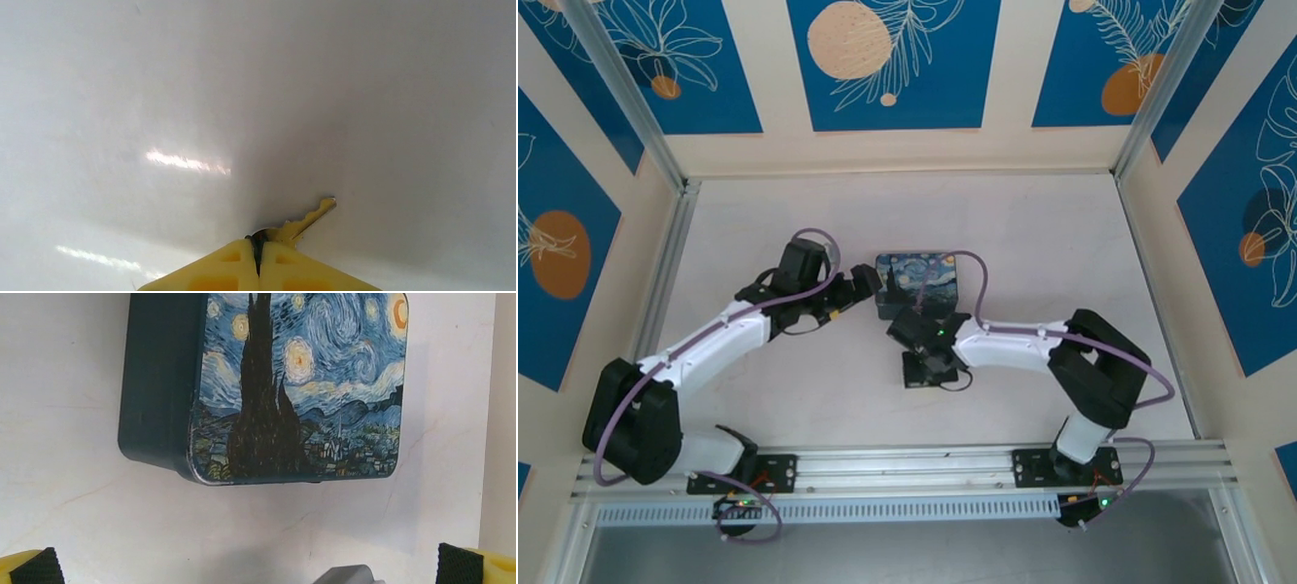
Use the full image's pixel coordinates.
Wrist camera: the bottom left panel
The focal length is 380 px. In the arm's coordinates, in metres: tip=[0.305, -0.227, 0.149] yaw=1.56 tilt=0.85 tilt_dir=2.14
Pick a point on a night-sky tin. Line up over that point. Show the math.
Night-sky tin: pixel (298, 358)
Spot straight below the gripper: (64, 494)
Error right in the image ≈ 0.087 m
Error up in the image ≈ 0.065 m
Image right, in the arm's axes = (cos(yaw), sin(yaw)) = (cos(1.56), sin(1.56)) = (0.011, 1.000)
Image up, in the arm's axes = (-sin(yaw), cos(yaw)) = (-1.000, 0.011)
Move = error right · image right + error up · image up = 0.087 · (0.011, 1.000) + 0.065 · (-1.000, 0.011) = (-0.064, 0.088) m
New position = tip + move = (0.305, -0.227) + (-0.064, 0.088) = (0.241, -0.139) m
Distance to move = √((-0.064)² + 0.088²) = 0.109 m
Already lined up (within 0.02 m)? 0.109 ≥ 0.02, so no
